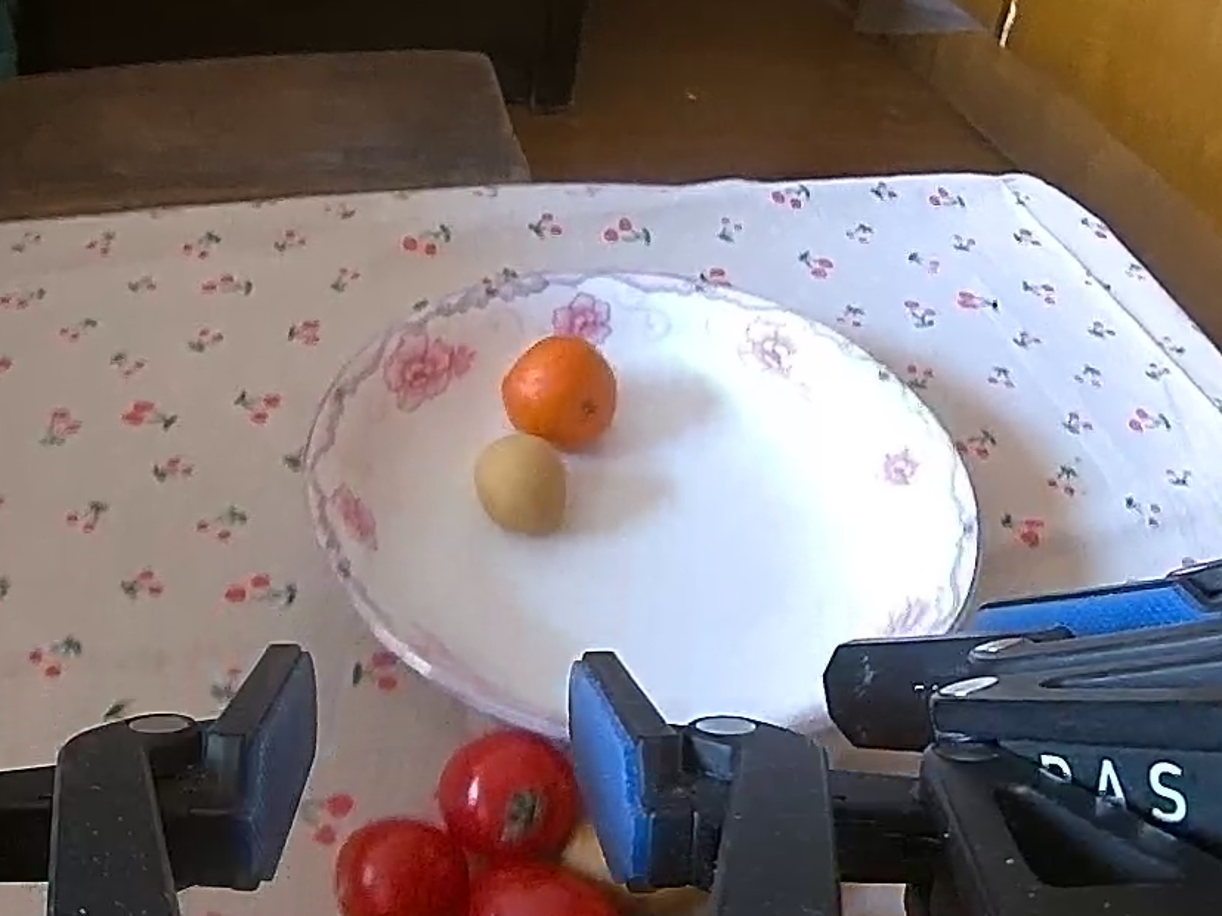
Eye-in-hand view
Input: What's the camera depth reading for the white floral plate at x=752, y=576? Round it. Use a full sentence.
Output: In this image, the depth of the white floral plate at x=752, y=576 is roughly 0.30 metres.
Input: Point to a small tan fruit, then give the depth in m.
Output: x=519, y=483, 0.30 metres
